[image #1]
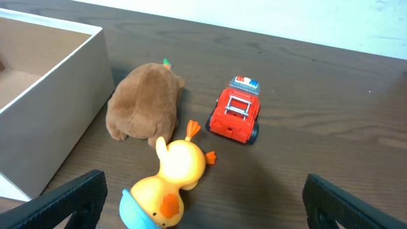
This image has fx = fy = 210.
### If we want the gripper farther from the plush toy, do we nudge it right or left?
right

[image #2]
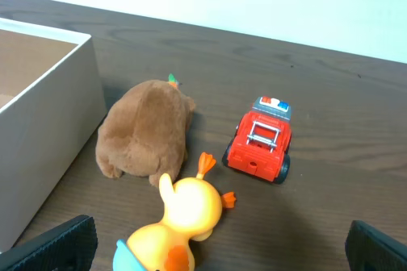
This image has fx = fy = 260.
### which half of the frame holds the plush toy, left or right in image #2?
left

